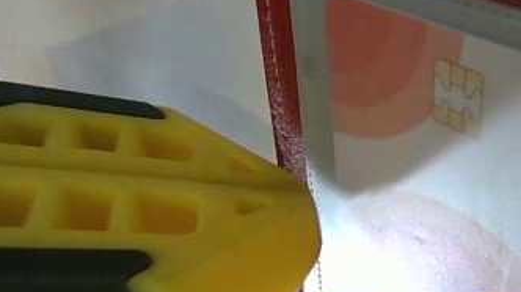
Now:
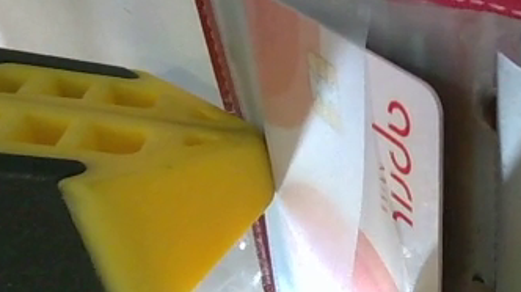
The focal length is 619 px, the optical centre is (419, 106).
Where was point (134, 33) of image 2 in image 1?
[191, 30]
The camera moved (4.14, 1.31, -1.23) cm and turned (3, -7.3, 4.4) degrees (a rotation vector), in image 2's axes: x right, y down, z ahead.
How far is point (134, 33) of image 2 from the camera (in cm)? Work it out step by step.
Same point in image 1: (191, 30)
Lens distortion: small
Corrected for the turn = (191, 30) rotated by (-3, 7.3, -4.4) degrees = (274, 79)
Disparity in x = 274 - 134 = 140 px
Pixels from centre = 274 - 419 = -145 px
Depth = (focal length * move right - pixels from centre * move ahead) / disparity = (619 * 4.14 - (-145) * (-1.23)) / 140 = (2562.66 - 178.35) / 140 = 2384.31 / 140 = 17.0 cm
